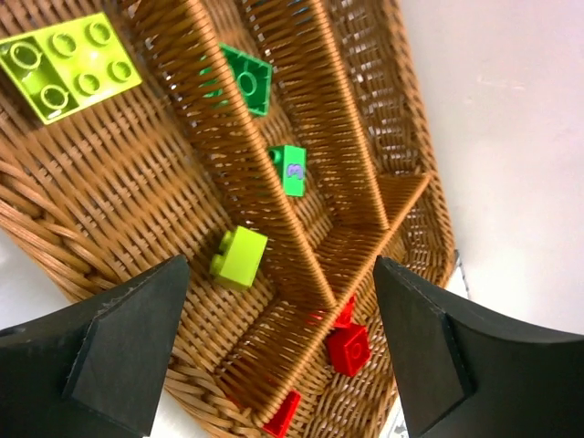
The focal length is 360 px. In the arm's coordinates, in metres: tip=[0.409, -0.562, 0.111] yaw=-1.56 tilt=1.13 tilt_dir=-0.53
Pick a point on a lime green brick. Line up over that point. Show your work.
Lime green brick: pixel (67, 66)
Going straight down, the gripper lands at: (176, 253)
Gap right in the image: about -0.062 m
Gap up in the image: about 0.083 m
Image right, in the arm's axes = (cos(yaw), sin(yaw)) = (cos(-1.56), sin(-1.56)) = (0.011, -1.000)
Image up, in the arm's axes = (-sin(yaw), cos(yaw)) = (1.000, 0.011)
Move = gap right * image right + gap up * image up = -0.062 * (0.011, -1.000) + 0.083 * (1.000, 0.011) = (0.082, 0.063) m
Goal = tip + move = (0.409, -0.562) + (0.082, 0.063) = (0.491, -0.499) m
Length of the move = sqrt(0.082^2 + 0.063^2) = 0.103 m
Lined up already (within 0.02 m)? 0.103 >= 0.02, so no
